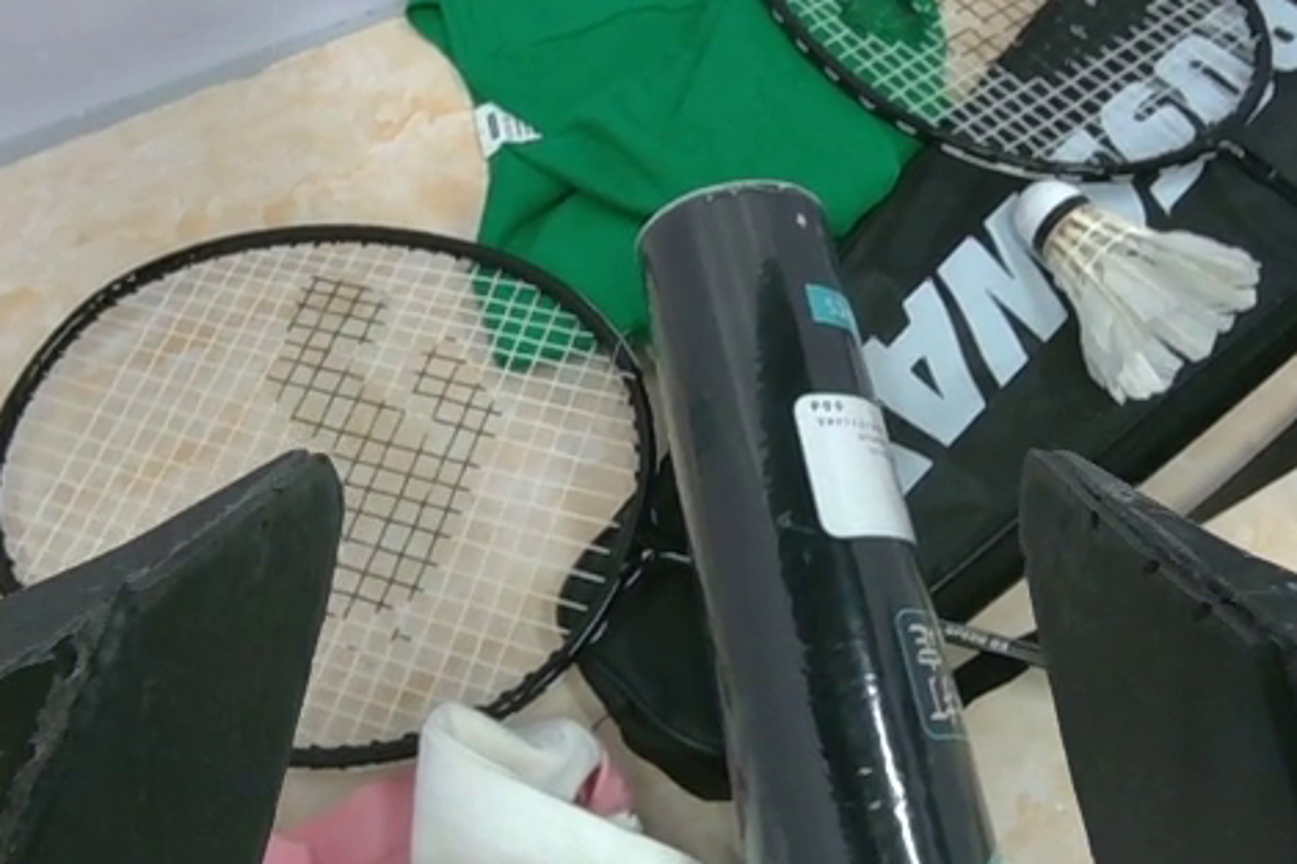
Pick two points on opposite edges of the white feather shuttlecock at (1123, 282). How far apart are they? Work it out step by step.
Real size ≈ 5.7 cm
Edge pixels: (1090, 373), (1144, 228)
Size in pixels = √((1144 − 1090)² + (373 − 228)²) = 155 px
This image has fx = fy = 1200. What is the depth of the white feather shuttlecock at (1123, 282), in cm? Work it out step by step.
Distance = focal length × real size ÷ size in pixels = 1200 × 5.7 ÷ 155 = 44.1 cm
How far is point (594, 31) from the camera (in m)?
0.544
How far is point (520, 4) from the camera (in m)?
0.557
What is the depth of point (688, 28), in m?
0.531
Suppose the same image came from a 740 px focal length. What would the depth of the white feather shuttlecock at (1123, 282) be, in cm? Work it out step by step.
Distance = focal length × real size ÷ size in pixels = 740 × 5.7 ÷ 155 = 27.2 cm
